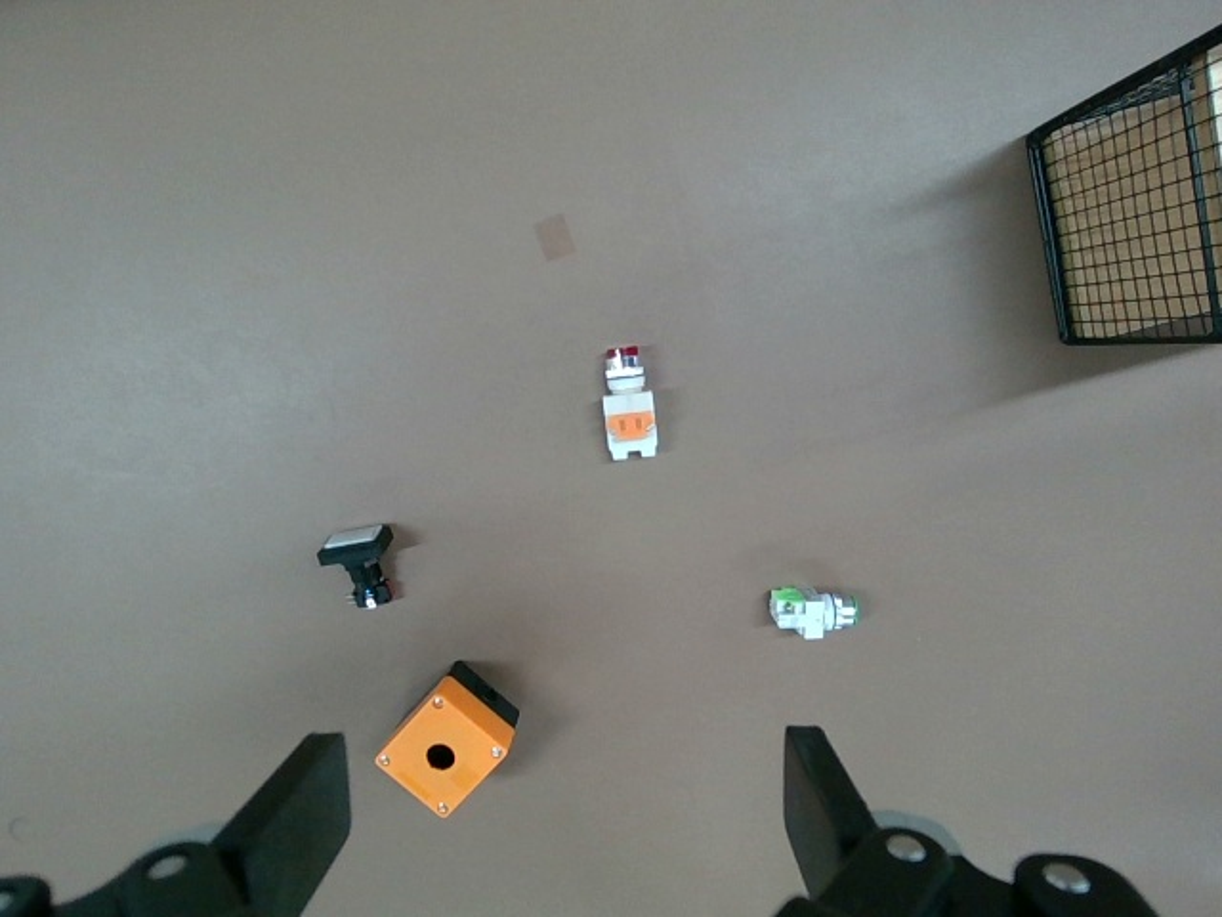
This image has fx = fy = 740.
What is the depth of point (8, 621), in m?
0.612
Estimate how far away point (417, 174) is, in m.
0.545
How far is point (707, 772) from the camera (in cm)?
62.2
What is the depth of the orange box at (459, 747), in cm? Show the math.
Real span ≈ 7.4 cm
Endpoints: (415, 710), (489, 773)
Span in pixels = sqrt((489 - 415)^2 + (773 - 710)^2) = 97 px
Distance from the camera = focal length * real span / span in pixels = 740 * 7.4 / 97 = 56.5 cm
